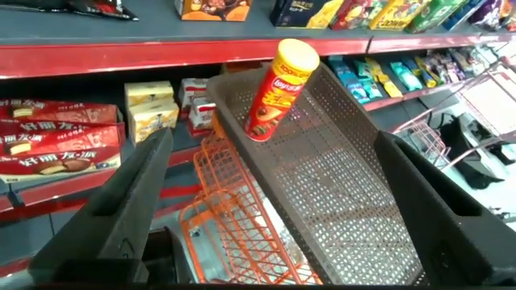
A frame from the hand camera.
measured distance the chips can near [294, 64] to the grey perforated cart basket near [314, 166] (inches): 10
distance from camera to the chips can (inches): 16
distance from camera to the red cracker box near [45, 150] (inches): 22
